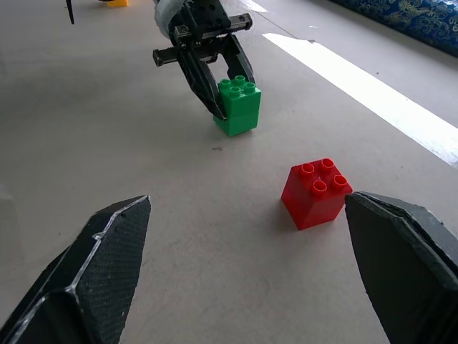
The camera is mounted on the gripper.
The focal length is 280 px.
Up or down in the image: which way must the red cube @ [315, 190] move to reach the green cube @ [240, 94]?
up
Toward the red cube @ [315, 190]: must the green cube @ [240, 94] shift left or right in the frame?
right
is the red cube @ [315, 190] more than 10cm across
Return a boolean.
False
